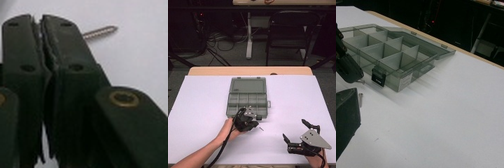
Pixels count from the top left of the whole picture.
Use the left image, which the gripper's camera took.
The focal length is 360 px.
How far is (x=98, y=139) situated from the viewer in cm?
7.5

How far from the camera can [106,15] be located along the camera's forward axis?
0.142m

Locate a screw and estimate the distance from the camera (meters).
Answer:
[100, 30], 0.138 meters

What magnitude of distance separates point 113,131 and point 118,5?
0.088m

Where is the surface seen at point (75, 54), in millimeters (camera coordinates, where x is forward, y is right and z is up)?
(86, -2, 7)

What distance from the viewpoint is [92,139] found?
0.079m

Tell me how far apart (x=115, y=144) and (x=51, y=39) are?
3.5cm

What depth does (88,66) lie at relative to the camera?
0.082m

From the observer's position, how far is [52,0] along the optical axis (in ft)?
0.452

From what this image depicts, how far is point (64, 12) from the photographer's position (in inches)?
5.42

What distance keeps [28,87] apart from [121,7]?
3.12 inches

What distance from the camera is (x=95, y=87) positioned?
81mm

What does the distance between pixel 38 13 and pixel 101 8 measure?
26 mm

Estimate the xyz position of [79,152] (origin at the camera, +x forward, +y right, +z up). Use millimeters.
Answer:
(83, -2, -15)

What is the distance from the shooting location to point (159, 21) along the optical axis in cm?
14.6
